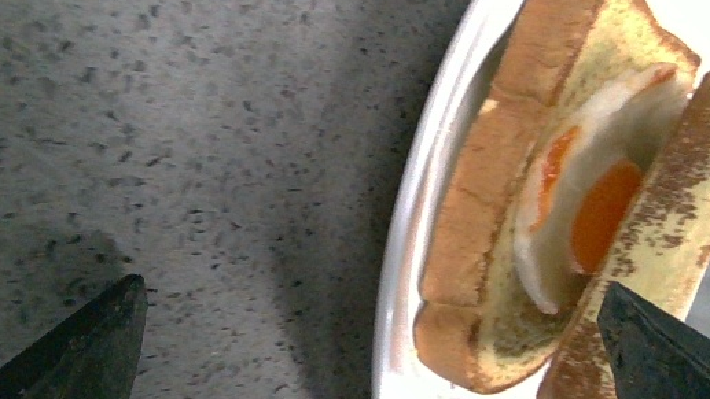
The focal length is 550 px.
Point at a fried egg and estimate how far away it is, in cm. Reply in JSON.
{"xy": [593, 211], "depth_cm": 15.5}
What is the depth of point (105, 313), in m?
0.09
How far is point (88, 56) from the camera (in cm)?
9.0
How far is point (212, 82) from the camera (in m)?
0.11
